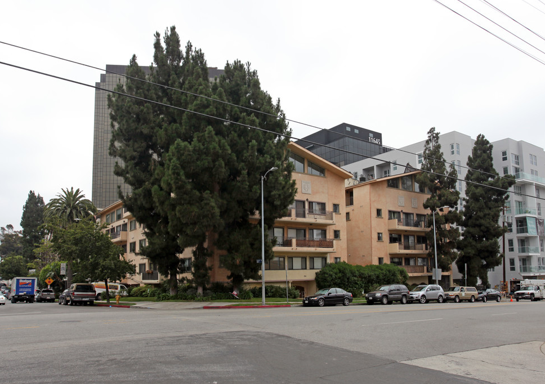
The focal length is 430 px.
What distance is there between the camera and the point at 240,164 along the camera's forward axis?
32.2m

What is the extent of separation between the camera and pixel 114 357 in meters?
9.51

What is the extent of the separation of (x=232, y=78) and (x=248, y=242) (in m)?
13.2

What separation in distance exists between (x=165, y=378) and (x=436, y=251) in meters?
47.2

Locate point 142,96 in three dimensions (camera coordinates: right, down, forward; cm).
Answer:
(-1069, -787, 3534)

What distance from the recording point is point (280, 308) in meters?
26.8

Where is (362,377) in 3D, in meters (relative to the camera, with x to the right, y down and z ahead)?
(1.69, 3.49, 8.18)

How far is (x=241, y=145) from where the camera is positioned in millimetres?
32640

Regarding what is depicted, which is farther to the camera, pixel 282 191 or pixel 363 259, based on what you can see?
pixel 363 259

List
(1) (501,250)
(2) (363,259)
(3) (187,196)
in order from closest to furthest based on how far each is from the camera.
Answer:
(3) (187,196) → (2) (363,259) → (1) (501,250)

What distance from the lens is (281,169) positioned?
34.2 meters

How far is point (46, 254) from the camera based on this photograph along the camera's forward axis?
73.5 meters

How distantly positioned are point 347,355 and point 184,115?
2520cm

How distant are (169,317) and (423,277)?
41.1 metres

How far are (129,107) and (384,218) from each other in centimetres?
3037

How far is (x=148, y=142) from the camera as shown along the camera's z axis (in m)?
36.0

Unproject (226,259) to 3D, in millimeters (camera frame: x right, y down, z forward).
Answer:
(-3475, 5125, 32761)

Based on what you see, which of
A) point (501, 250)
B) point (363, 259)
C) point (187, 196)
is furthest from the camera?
point (501, 250)

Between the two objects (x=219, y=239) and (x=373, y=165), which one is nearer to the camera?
(x=219, y=239)

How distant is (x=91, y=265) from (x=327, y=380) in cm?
3237

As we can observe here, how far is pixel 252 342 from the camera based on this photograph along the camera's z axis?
11825 mm

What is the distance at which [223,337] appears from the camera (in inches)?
497

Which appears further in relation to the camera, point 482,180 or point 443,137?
point 443,137
